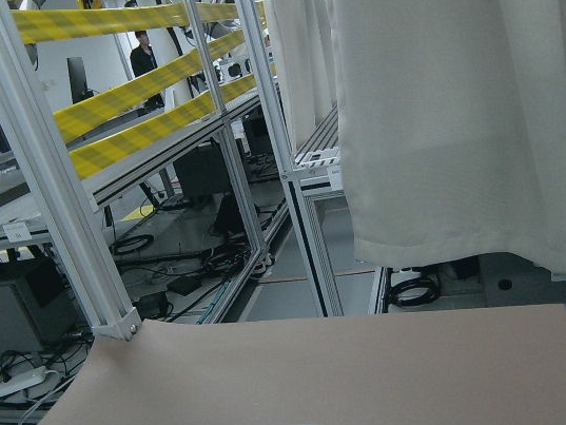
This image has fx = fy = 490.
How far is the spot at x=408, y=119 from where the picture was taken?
Approximately 70.6 cm

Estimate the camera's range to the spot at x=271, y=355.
Approximately 44.9 cm

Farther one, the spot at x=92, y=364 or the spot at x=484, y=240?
The spot at x=484, y=240

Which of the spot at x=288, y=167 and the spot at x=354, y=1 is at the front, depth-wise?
The spot at x=354, y=1

